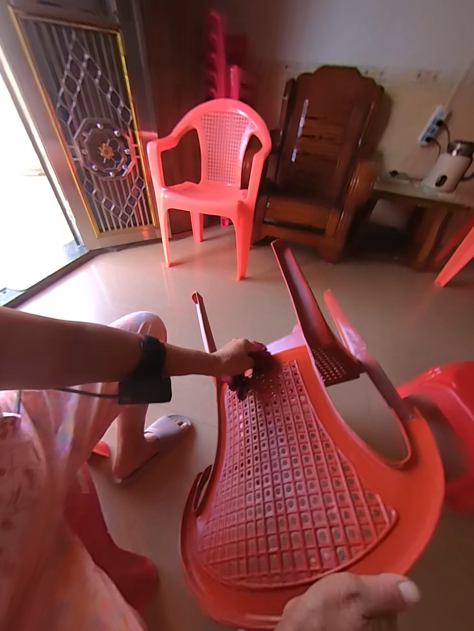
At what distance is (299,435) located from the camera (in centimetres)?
36.3

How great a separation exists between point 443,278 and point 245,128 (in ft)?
4.574

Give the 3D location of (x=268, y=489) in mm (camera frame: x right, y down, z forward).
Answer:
(45, 246, 326)

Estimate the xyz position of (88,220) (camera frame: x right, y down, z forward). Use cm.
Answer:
(-80.0, -51.2, 124.2)

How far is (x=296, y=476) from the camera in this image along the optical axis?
0.319 metres

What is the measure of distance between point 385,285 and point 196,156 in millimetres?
1357

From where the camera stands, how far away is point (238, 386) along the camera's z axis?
487 mm

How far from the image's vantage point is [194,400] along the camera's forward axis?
2.682 ft

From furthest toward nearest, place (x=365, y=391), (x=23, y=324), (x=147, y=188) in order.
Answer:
1. (x=147, y=188)
2. (x=365, y=391)
3. (x=23, y=324)

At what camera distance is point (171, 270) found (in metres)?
1.376

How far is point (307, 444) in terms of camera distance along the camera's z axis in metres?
0.348

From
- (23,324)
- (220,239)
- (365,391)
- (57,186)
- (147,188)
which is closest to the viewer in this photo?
(23,324)

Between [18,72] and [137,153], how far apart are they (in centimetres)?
43.9

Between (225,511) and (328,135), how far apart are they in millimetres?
1970

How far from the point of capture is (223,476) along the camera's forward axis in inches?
15.92

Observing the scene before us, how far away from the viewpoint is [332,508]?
0.912ft

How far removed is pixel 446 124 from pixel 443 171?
1.191ft

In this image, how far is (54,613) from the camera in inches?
9.34

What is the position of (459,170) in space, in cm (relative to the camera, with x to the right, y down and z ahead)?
(112.0, -73.2, 116.6)

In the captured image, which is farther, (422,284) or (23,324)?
(422,284)

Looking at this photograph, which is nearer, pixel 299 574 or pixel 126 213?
pixel 299 574

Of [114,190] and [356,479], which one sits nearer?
[356,479]

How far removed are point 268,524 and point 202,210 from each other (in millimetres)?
1104
